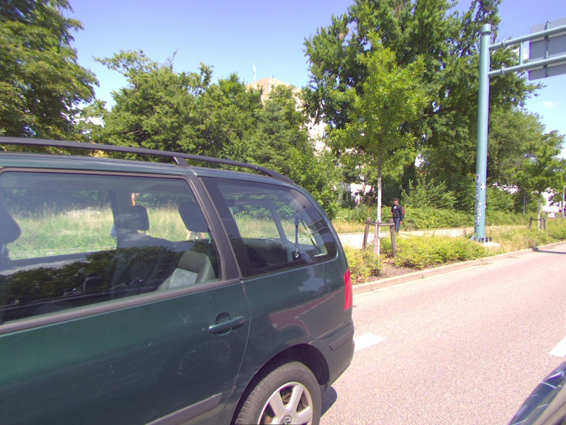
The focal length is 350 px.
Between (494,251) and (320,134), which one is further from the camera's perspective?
(494,251)

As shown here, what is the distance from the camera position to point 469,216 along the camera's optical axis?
25.6 meters

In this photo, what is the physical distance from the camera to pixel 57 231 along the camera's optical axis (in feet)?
4.54

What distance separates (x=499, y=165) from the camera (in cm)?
3283

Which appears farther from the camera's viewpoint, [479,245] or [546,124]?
[546,124]

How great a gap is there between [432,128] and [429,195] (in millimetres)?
5191

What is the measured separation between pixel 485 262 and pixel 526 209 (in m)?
33.1

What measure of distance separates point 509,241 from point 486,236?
833 mm

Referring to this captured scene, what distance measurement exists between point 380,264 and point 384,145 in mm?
2807

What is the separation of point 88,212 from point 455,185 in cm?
2749

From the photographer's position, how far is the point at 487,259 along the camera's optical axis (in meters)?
10.5

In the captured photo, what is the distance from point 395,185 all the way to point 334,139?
63.7ft

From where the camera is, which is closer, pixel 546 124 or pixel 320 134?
pixel 320 134

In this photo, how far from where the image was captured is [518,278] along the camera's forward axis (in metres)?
8.05

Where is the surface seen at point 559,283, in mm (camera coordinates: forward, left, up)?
(7510, -5709, -1403)

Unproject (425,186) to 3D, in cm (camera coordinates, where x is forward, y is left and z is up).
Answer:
(2435, -967, 174)

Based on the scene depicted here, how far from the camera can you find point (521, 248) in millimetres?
13225

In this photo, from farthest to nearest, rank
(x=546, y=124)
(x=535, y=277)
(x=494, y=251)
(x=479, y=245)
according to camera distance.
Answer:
(x=546, y=124)
(x=494, y=251)
(x=479, y=245)
(x=535, y=277)

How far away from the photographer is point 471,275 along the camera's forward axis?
828cm

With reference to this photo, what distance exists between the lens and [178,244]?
3142 mm

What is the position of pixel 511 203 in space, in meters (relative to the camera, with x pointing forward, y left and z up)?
(32.44, -20.51, 0.82)

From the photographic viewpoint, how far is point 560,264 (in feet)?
33.3

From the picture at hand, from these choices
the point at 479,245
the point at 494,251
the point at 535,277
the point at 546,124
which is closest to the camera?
the point at 535,277
